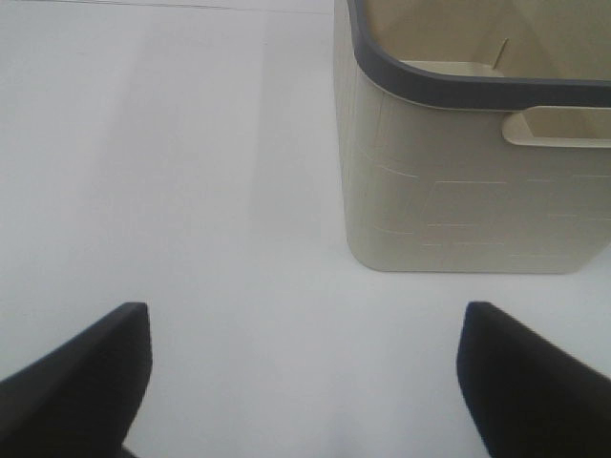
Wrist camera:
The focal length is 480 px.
> Hey, is the beige bin @ (458,200) within 50 cm of your fingertips right now?
yes
